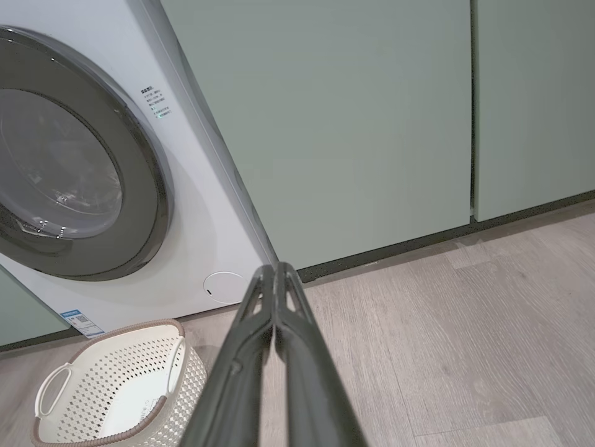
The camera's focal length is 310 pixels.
In this photo, does point (517,96) lie less than 80 centimetres from the point the shot was taken from?
Yes.
what is distance between point (237,85) and point (83,307)
70.4 centimetres.
Hey, which is nearer the camera, point (183,226) or point (321,50)?
Point (321,50).
please estimate depth for point (112,81)
44.9 centimetres.
